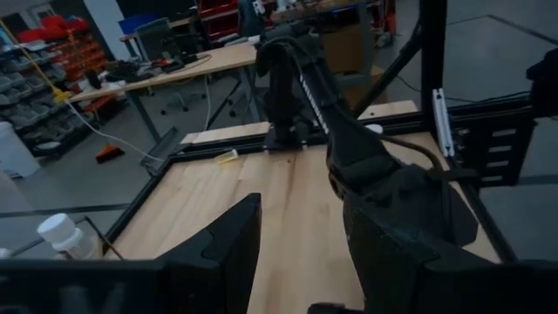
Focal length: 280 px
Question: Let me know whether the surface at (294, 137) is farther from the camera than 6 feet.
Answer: nope

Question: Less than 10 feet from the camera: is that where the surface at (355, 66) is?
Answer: yep

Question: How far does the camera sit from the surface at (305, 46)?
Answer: 1.2 feet

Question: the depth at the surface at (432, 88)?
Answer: 2.1 feet

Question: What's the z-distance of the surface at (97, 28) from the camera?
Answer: 13.9 feet

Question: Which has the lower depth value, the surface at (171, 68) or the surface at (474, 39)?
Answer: the surface at (171, 68)

